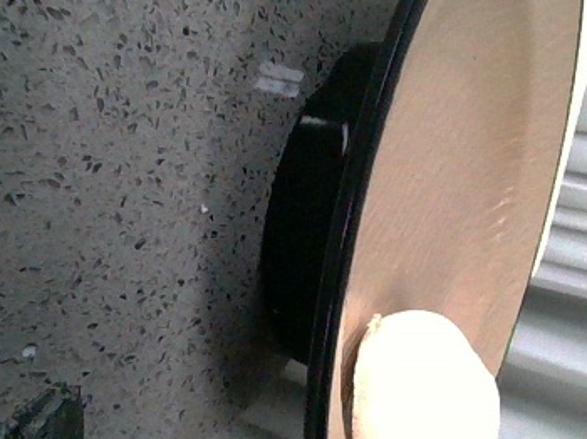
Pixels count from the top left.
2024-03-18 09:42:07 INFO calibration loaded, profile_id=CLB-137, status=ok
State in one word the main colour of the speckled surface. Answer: Grey
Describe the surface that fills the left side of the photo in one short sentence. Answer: It is a grey speckled surface with many small dark flecks.
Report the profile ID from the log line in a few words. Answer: Profile ID CLB-137
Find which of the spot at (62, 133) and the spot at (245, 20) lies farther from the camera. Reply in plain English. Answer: That would be the spot at (245, 20).
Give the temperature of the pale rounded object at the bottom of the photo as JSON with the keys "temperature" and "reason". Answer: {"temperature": null, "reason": "can't tell from a photo"}
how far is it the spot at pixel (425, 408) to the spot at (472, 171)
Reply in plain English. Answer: ~11.9cm
